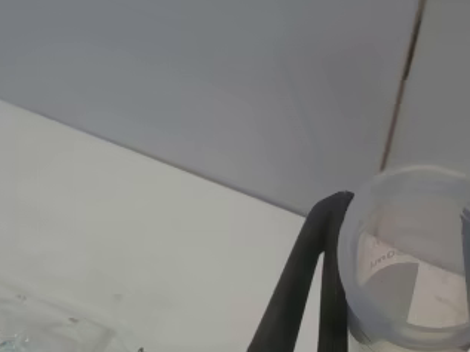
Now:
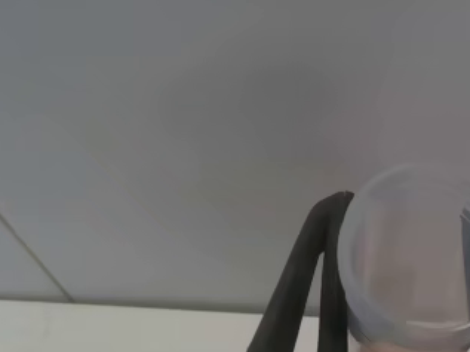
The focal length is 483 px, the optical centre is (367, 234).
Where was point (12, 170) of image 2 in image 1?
[420, 160]
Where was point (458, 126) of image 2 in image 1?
out of view
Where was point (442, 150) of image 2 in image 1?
out of view
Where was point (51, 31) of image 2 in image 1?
out of view
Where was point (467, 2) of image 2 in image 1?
out of view
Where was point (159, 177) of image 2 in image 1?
out of view
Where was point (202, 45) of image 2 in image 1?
out of view
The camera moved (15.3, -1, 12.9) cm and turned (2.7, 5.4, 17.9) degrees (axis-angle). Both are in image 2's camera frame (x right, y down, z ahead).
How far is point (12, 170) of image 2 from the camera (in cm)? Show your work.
Match in image 1: (420, 160)
Lens distortion: small
Without the rotation = (420, 160) rotated by (-2.7, -5.4, -17.9) degrees = (353, 177)
Disparity in x = 353 - 12 = 341 px
Pixels from centre = 353 - 367 = -14 px
Depth = (focal length * move right - pixels from centre * move ahead) / disparity = (483 * 15.3 - (-14) * 12.9) / 341 = (7389.9 - (-180.6)) / 341 = 7570.5 / 341 = 22.2 cm
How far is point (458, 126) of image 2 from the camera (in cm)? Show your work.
Match in image 1: out of view, so can't triangulate
Estimated depth: about 18.8 cm
